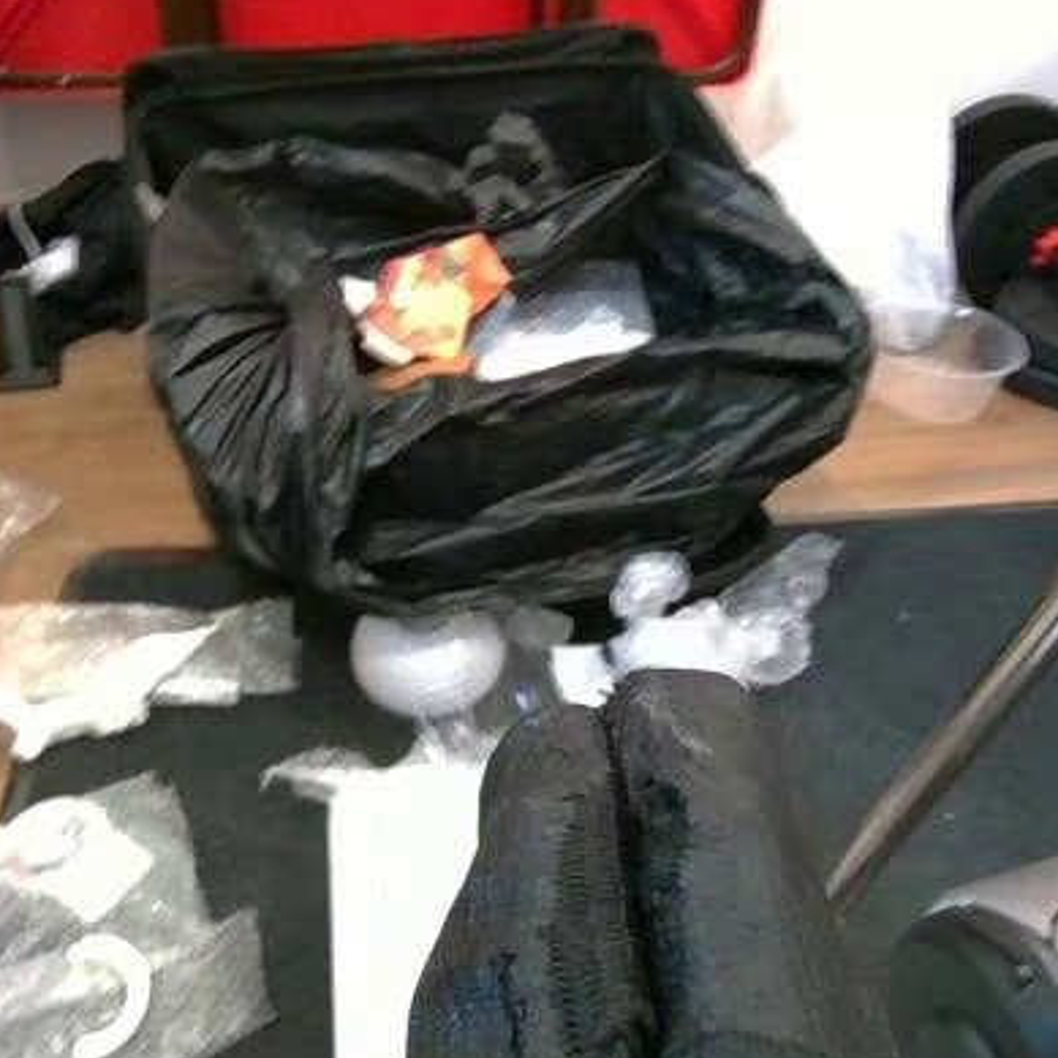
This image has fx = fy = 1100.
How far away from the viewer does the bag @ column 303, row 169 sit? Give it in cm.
~88.8 cm.

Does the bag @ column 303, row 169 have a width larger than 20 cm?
Yes.

